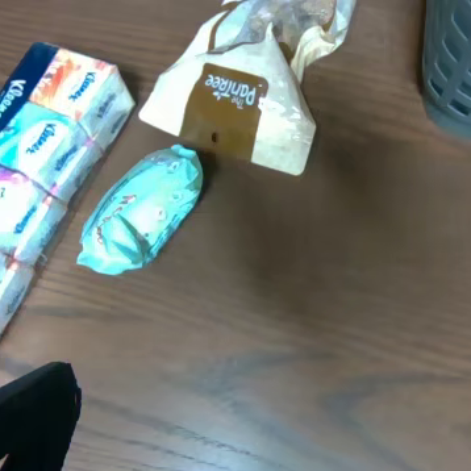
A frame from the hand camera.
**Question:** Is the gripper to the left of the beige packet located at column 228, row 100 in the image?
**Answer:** No

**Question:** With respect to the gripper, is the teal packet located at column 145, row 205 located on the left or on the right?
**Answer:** Left

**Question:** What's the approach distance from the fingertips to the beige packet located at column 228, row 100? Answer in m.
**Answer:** 0.288 metres

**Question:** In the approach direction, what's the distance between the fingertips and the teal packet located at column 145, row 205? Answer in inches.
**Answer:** 8.5 inches

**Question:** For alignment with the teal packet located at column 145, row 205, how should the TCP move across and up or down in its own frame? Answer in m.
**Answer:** Left 0.099 metres, down 0.043 metres

